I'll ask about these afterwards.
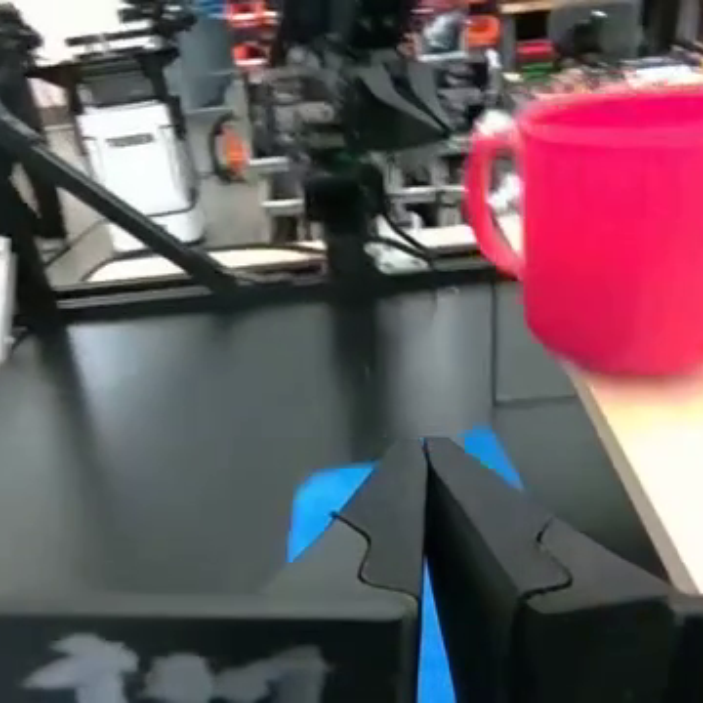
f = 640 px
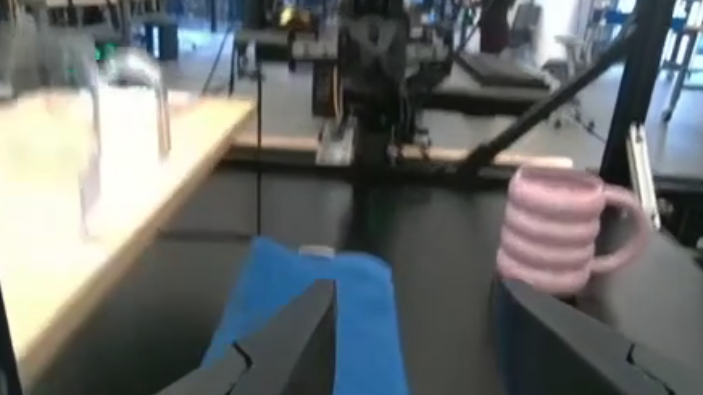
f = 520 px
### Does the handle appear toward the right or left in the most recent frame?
right

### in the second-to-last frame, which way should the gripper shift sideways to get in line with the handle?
right

